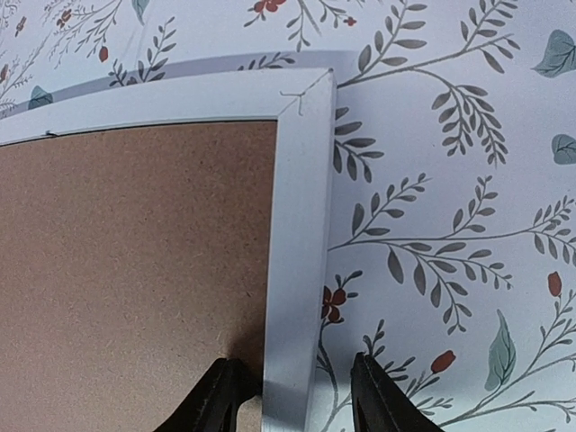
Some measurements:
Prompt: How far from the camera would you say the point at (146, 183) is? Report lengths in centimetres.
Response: Measured from the camera, the point at (146, 183) is 10.7cm away.

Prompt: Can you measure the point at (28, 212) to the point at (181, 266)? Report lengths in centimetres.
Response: The estimated distance from the point at (181, 266) to the point at (28, 212) is 10.4cm.

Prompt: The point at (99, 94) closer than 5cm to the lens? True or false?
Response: False

